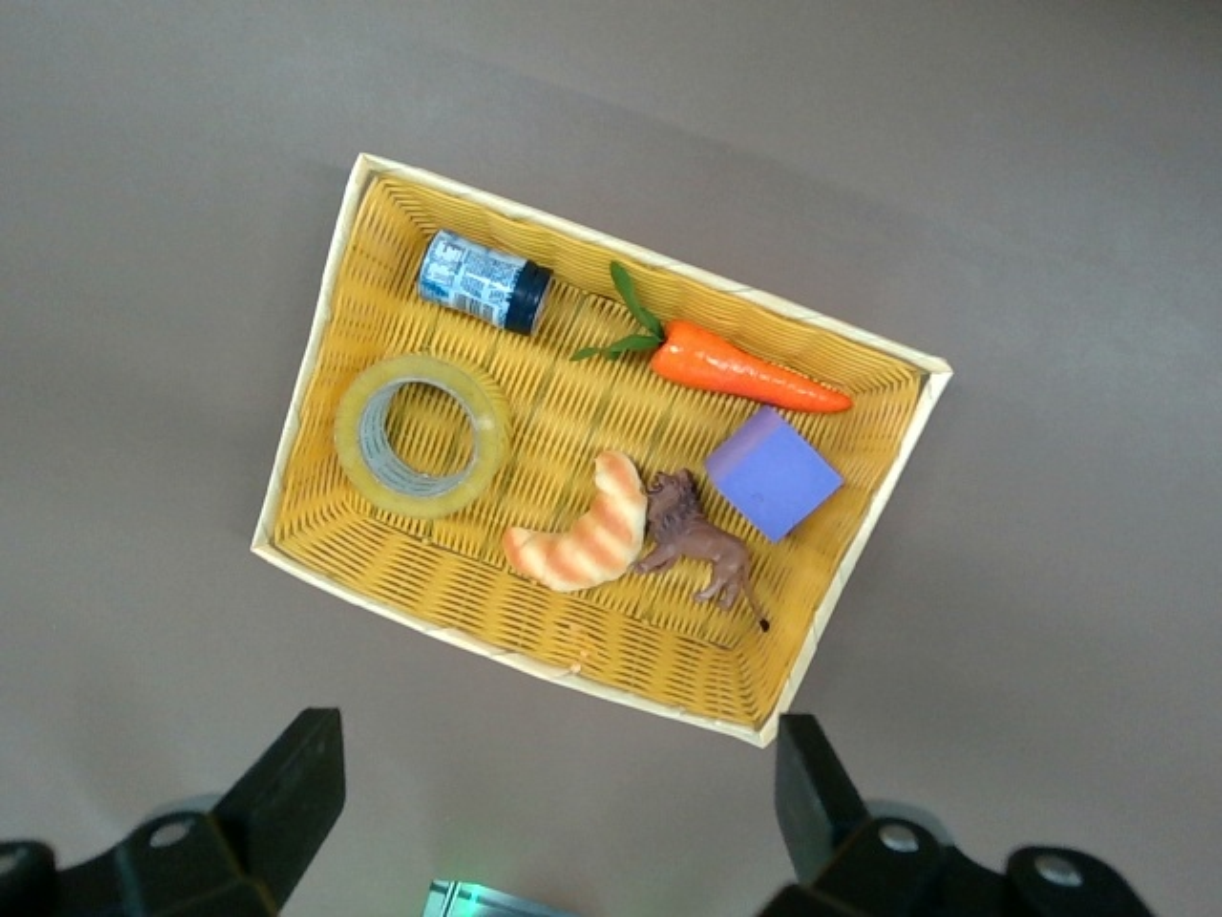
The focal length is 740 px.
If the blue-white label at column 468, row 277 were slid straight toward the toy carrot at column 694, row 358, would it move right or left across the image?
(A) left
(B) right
B
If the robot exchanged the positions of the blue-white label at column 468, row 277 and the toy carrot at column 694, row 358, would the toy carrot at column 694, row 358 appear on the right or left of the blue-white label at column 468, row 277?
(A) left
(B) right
A
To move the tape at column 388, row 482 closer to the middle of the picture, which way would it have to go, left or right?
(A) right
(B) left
A
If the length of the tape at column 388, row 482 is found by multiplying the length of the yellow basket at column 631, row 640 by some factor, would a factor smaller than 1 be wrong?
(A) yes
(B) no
B
